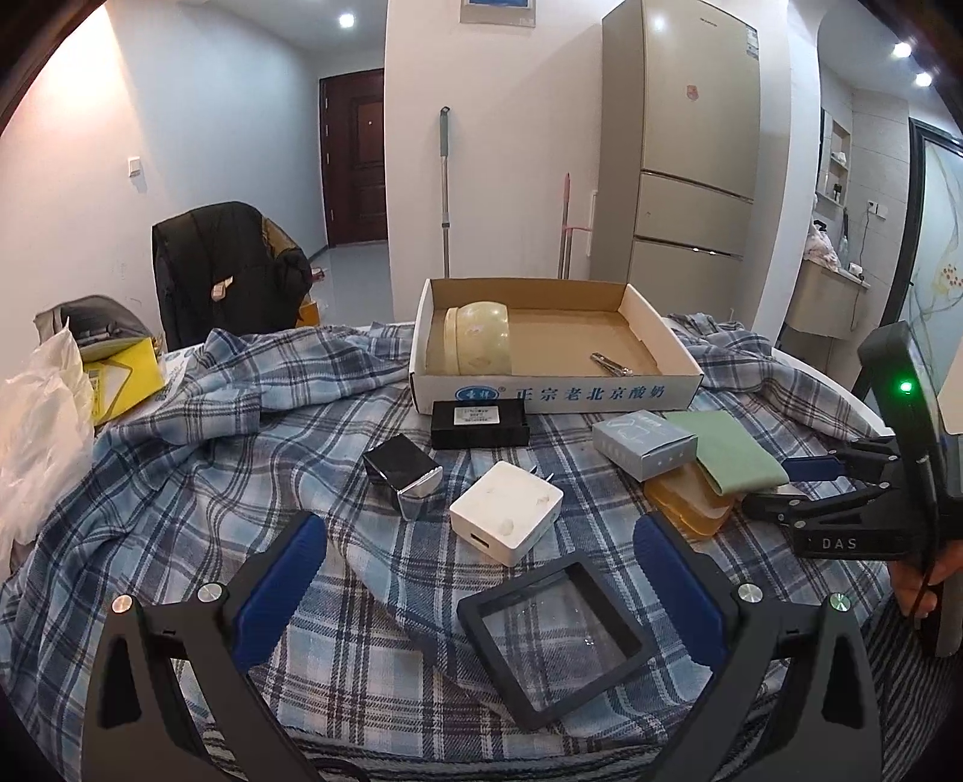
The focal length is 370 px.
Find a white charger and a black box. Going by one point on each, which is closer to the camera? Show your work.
White charger: pixel (506, 512), depth ≈ 18.8 cm
Black box: pixel (480, 424), depth ≈ 25.1 cm
Compare the depths: 18.8 < 25.1
Closer: white charger
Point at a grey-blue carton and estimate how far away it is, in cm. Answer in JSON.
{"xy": [644, 443], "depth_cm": 20.9}
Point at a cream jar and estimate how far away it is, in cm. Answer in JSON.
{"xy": [479, 346], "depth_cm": 25.4}
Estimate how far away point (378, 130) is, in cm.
304.7
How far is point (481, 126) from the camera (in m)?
1.238
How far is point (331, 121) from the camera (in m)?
2.933
